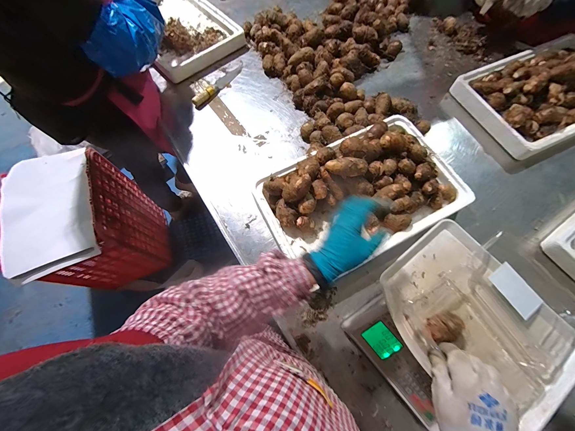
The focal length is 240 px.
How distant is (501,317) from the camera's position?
415mm

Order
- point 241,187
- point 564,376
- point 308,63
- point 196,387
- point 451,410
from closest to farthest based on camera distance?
point 196,387 → point 451,410 → point 564,376 → point 241,187 → point 308,63

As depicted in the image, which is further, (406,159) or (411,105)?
(411,105)

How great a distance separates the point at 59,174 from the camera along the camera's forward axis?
34.90 inches

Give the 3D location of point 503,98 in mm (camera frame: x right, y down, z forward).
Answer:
(608, -332, 682)

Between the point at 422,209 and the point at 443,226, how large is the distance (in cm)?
12.0

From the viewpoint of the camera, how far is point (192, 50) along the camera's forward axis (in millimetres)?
823

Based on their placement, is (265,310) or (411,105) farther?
(411,105)

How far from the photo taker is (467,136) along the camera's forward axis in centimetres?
69.8

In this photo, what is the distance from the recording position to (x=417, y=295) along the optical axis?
0.43 meters

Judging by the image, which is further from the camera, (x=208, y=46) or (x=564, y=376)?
(x=208, y=46)

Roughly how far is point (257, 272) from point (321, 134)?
0.45 m

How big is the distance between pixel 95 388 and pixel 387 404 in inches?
20.32

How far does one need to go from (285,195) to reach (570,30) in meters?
1.13

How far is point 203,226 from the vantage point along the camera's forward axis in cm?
142.6

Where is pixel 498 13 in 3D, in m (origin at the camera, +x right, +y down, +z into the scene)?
(0.736, -0.706, 0.843)

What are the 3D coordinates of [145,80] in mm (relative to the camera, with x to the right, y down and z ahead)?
(-398, -378, 678)

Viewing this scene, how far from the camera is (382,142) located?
1.777 ft

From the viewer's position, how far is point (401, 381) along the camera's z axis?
0.45 metres

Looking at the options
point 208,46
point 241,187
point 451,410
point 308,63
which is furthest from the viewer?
point 208,46

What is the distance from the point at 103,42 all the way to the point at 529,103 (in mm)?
1064

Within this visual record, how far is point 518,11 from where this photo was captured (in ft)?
2.38

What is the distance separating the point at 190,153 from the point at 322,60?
0.48 metres
